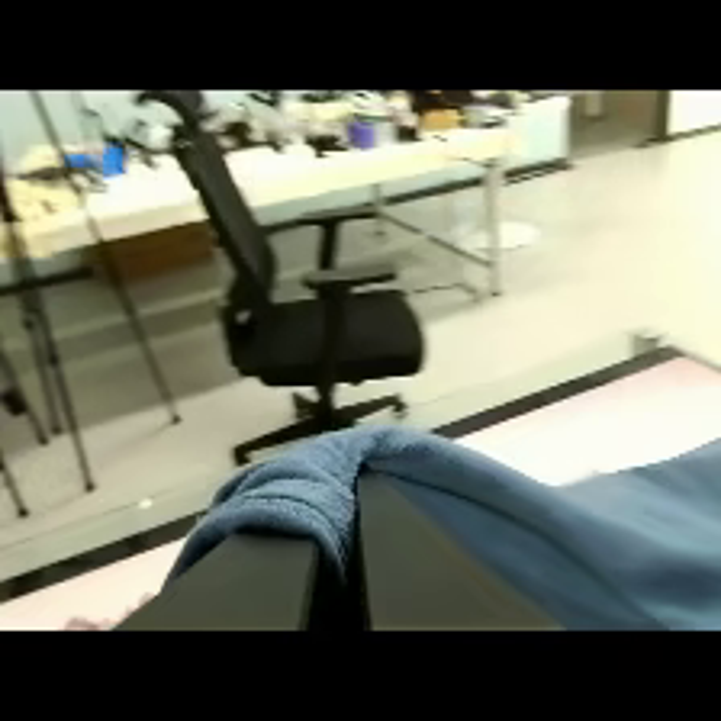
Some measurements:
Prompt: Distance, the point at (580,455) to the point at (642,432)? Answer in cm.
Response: Estimated: 12.2 cm.

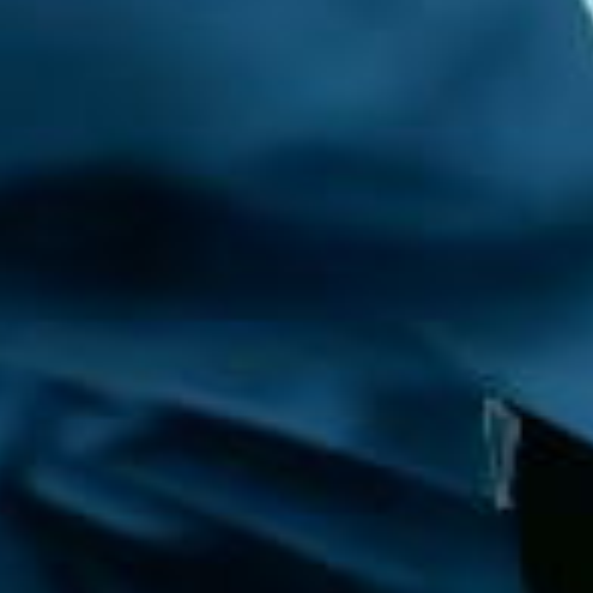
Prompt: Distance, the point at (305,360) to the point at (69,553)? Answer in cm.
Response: Estimated: 6.7 cm.

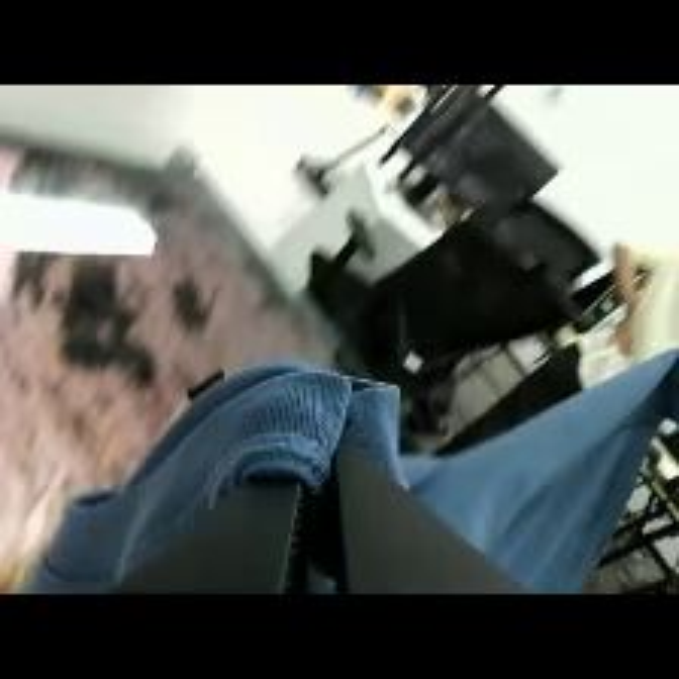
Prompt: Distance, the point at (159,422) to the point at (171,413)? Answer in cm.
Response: Estimated: 2.7 cm.

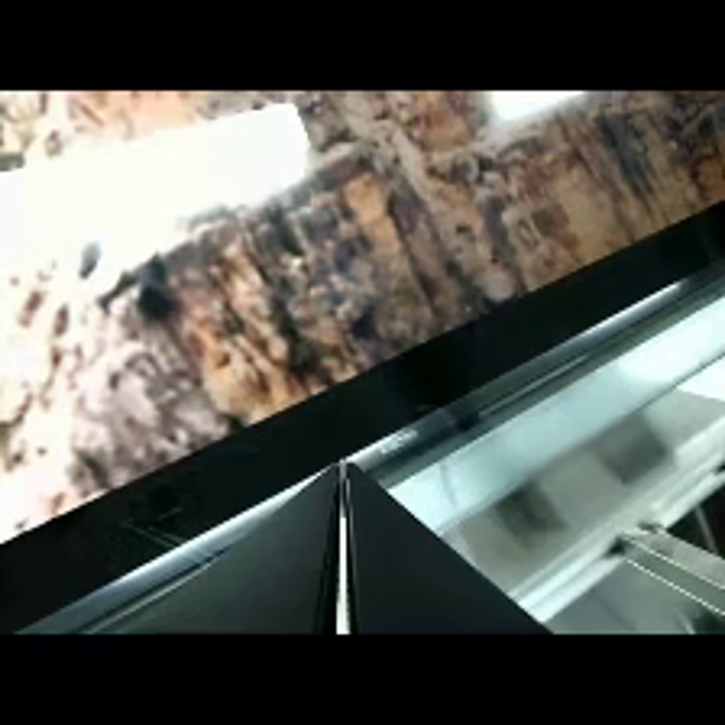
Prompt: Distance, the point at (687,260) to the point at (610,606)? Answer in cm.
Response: Estimated: 28.4 cm.

